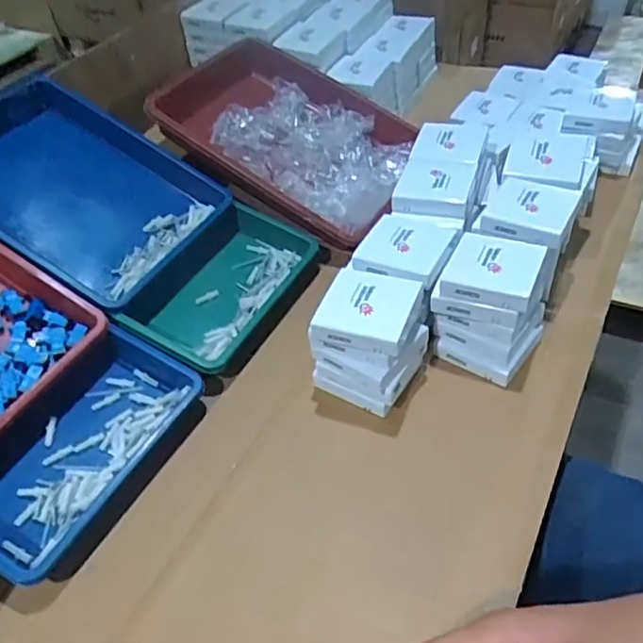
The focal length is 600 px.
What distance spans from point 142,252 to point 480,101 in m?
0.565

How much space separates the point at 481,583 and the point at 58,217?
23.89 inches

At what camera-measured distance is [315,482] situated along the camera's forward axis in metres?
0.583

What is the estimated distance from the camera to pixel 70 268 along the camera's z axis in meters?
0.690

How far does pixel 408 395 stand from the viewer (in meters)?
0.617

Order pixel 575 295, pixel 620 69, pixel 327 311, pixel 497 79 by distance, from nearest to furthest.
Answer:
1. pixel 327 311
2. pixel 575 295
3. pixel 497 79
4. pixel 620 69

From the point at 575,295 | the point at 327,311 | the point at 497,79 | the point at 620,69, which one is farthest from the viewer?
the point at 620,69

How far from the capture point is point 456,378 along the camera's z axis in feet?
2.070

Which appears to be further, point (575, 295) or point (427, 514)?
point (575, 295)

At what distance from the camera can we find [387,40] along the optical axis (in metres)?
0.956

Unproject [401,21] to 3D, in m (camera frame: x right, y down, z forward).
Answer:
(0.129, -0.485, 0.969)

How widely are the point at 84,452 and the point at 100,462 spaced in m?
0.021

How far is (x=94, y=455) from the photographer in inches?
22.89

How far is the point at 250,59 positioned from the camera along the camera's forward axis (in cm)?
89.5

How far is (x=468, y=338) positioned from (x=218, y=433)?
271mm

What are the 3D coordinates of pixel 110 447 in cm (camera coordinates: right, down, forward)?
(-20.6, 12.3, 58.7)

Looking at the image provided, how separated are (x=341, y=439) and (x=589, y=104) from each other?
0.615 metres

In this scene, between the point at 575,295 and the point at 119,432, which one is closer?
the point at 119,432

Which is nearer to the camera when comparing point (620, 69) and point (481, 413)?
point (481, 413)

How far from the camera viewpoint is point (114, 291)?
0.687 m

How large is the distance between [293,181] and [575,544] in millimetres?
544

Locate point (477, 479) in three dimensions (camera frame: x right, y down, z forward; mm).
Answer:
(148, 149, 568)

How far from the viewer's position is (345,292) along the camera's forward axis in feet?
1.910
